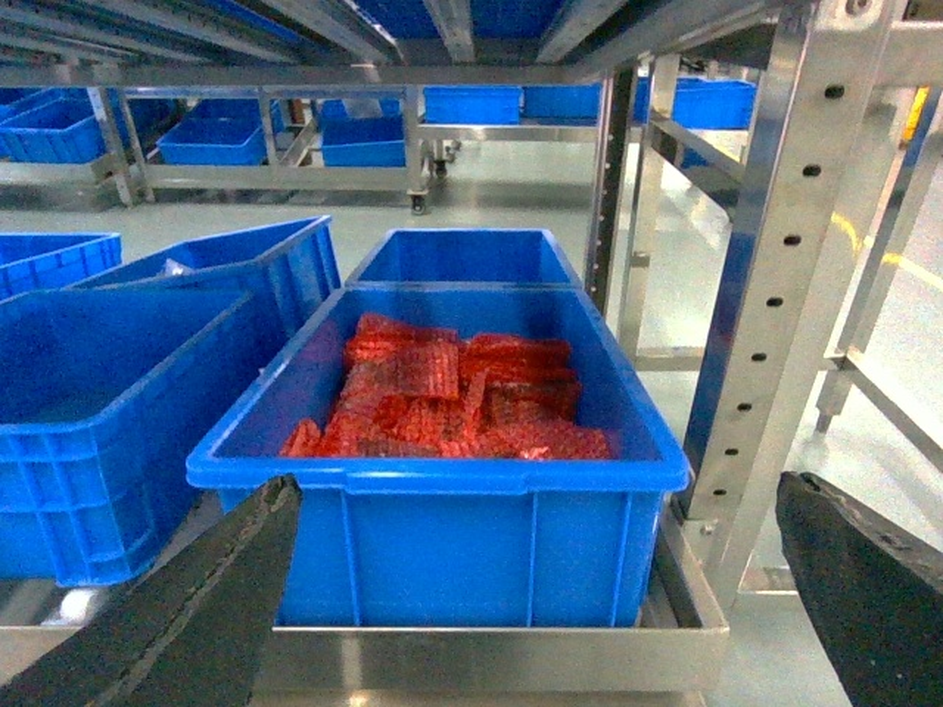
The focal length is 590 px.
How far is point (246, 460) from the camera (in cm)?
40.7
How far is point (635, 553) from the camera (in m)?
0.439
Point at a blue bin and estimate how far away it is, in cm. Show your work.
Location: (407, 541)
Edges: (192, 454), (684, 457)
Apparent size = sqrt((684 - 192)^2 + (457 - 454)^2) = 492 px
Real size: about 34.6 cm
Depth = focal length * real size / apparent size = 590 * 34.6 / 492 = 41.5 cm
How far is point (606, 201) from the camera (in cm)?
106.3
